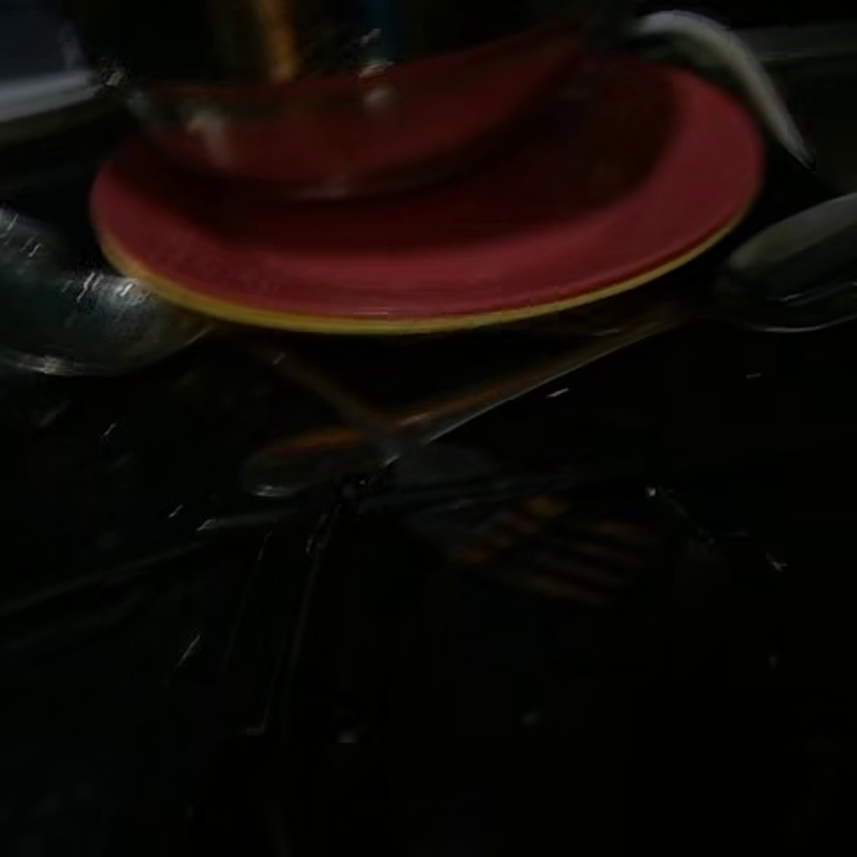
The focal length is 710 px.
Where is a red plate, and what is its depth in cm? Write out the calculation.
Location: (641, 165)
Endpoints: (123, 266), (761, 150)
Size in pixels = sqrt((761 - 123)^2 + (266 - 150)^2) = 648 px
Actual size ≈ 19.1 cm
Depth = focal length * actual size / size in pixels = 710 * 19.1 / 648 = 20.9 cm
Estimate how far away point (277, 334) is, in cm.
20.2
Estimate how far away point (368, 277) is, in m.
0.21
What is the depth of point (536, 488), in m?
0.16
